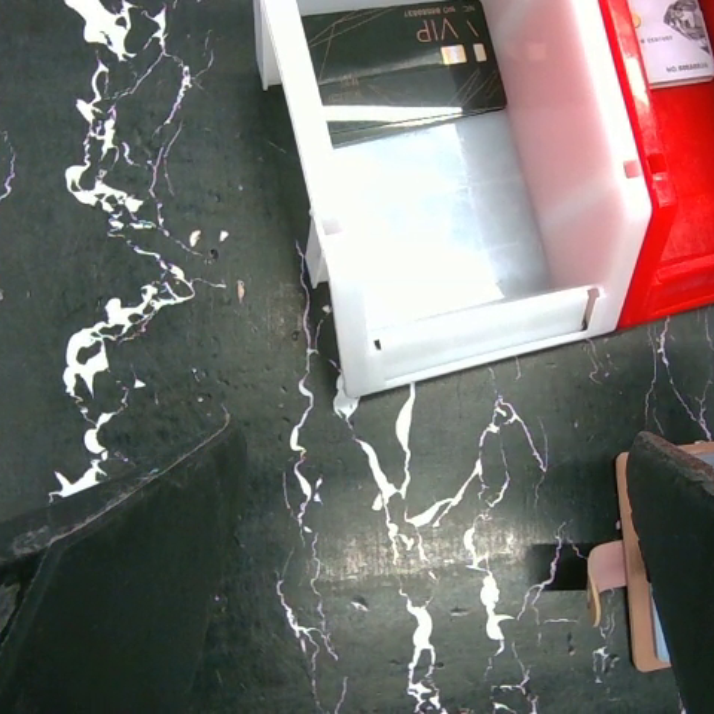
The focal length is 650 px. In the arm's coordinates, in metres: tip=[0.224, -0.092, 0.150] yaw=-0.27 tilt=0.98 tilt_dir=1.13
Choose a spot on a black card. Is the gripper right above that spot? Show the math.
Black card: pixel (403, 58)
Going straight down, the gripper lands at: (356, 429)
Error right in the image ≈ 0.018 m
Error up in the image ≈ 0.169 m
Image right, in the arm's axes = (cos(yaw), sin(yaw)) = (cos(-0.27), sin(-0.27)) = (0.964, -0.267)
Image up, in the arm's axes = (-sin(yaw), cos(yaw)) = (0.267, 0.964)
Move = error right × image right + error up × image up = 0.018 × (0.964, -0.267) + 0.169 × (0.267, 0.964) = (0.062, 0.158) m
Target = tip + move = (0.224, -0.092) + (0.062, 0.158) = (0.286, 0.066) m
Length of the move = √(0.062² + 0.158²) = 0.170 m
Lined up (within 0.02 m)? 0.170 ≥ 0.02, so no
